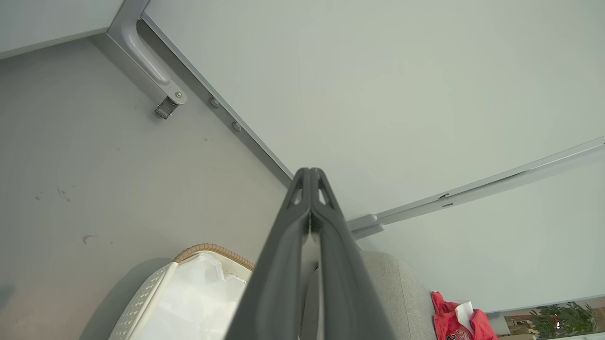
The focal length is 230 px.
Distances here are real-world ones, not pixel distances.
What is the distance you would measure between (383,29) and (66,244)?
2.484 feet

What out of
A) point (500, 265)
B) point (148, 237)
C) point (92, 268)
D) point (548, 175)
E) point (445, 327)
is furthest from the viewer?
point (500, 265)

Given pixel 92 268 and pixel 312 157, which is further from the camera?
pixel 312 157

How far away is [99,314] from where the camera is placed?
354 mm

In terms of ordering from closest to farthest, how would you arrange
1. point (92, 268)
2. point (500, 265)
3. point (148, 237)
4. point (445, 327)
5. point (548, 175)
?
1. point (92, 268)
2. point (148, 237)
3. point (445, 327)
4. point (548, 175)
5. point (500, 265)

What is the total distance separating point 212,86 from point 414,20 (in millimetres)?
557

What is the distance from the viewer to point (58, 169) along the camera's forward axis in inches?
15.14

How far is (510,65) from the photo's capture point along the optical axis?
1.696ft

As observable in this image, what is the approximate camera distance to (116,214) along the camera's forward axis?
1.419 feet

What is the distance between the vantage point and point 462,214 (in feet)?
2.719

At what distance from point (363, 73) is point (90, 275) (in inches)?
28.08

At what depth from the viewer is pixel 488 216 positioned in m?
0.812

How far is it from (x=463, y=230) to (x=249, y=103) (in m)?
0.921

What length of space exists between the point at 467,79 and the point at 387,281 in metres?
0.551

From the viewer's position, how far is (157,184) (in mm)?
522

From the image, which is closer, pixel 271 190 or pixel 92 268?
pixel 92 268

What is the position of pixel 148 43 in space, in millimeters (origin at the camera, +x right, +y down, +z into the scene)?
(-450, -396, 639)

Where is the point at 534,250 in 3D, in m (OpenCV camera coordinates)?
(0.947, 0.295, 0.883)

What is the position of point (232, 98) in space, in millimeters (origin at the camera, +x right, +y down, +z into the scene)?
(-214, -244, 690)

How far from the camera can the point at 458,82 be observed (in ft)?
1.853

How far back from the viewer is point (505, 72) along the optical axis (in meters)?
0.528

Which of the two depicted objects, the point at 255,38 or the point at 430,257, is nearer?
the point at 255,38

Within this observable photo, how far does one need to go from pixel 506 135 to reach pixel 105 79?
105.7cm
